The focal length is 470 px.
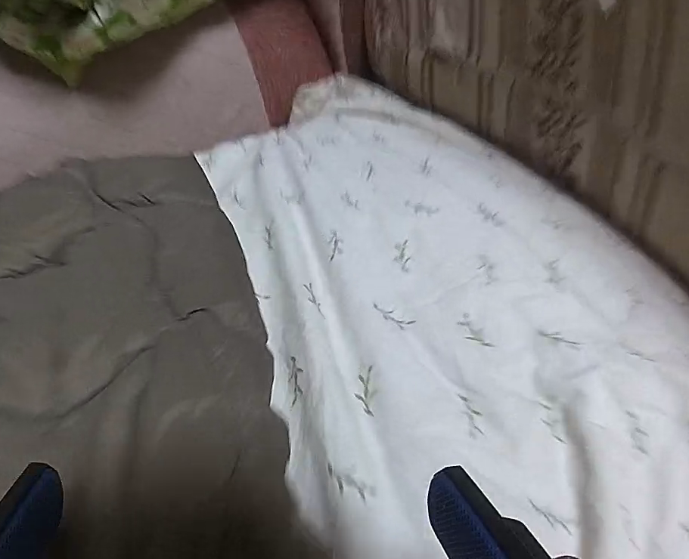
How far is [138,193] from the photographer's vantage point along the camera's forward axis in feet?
0.760

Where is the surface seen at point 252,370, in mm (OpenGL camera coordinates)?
(-33, -33, -162)

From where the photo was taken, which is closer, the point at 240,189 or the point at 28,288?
the point at 28,288

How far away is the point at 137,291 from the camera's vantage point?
181mm

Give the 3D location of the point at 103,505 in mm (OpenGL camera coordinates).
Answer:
(-73, -70, -118)

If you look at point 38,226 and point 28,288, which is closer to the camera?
point 28,288

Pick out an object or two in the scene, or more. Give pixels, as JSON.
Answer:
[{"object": "darker red-brown band", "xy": [280, 41]}]

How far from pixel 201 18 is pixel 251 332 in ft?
1.289

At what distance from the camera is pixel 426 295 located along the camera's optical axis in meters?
0.283

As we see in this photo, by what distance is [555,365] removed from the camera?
240mm

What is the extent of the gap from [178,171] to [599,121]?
29.7 cm

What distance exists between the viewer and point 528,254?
30.4 centimetres

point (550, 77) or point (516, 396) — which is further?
point (550, 77)

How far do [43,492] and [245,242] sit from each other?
260 mm

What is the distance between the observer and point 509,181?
1.199 ft

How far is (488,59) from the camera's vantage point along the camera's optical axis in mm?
370

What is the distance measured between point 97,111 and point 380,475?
416 mm

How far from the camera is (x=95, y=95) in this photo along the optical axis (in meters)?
0.389
